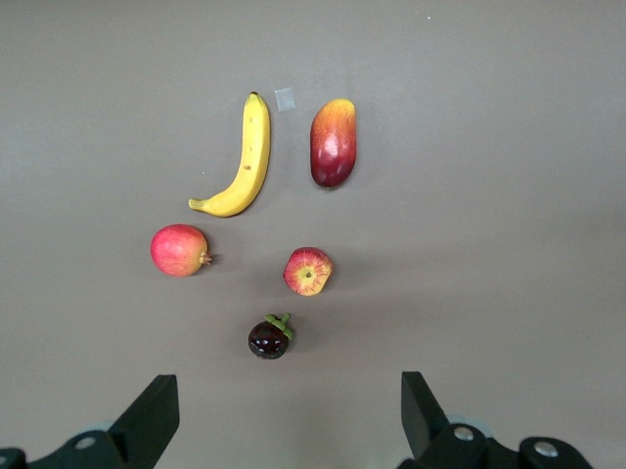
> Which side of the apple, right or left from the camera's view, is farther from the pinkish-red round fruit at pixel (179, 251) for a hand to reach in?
right
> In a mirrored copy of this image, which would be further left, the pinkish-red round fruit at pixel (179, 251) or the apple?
the apple
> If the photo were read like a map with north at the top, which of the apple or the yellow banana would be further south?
the apple
